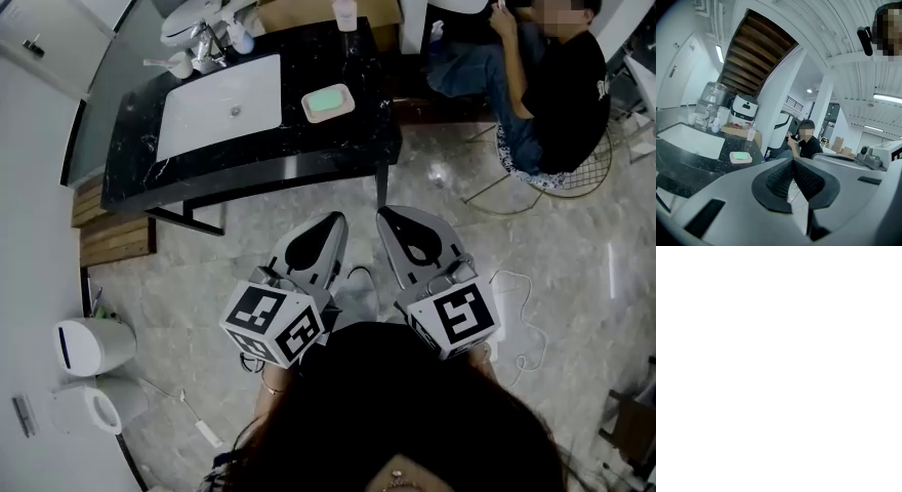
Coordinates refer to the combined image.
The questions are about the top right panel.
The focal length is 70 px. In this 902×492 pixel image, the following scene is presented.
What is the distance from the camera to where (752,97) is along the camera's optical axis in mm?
1595

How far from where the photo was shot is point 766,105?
1474mm

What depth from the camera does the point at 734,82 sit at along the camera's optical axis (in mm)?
2073

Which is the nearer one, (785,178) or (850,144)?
(785,178)

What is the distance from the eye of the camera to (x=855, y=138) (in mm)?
3585

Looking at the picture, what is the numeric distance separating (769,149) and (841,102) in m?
3.11

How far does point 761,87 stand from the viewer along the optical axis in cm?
262.7

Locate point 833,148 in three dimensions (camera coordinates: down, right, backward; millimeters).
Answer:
(2134, 4303, -4646)

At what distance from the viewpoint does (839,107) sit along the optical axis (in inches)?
196.44

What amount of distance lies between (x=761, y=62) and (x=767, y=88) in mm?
705

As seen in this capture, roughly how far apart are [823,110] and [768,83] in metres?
1.76

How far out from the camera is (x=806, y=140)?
0.85 meters

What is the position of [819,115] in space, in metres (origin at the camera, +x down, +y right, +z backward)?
(-0.154, 0.836, -1.328)

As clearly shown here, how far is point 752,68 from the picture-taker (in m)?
1.70

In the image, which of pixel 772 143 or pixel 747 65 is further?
pixel 747 65

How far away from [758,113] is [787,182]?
6.106ft
